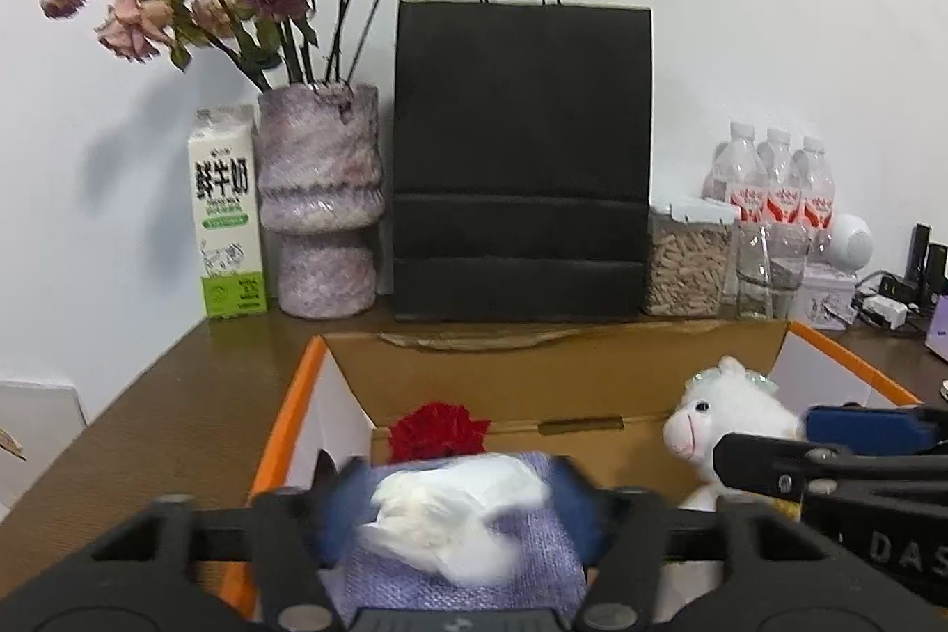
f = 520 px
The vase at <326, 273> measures 109 mm across.
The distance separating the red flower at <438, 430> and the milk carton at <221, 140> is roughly 405 mm.
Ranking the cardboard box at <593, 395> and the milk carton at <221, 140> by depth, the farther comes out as the milk carton.
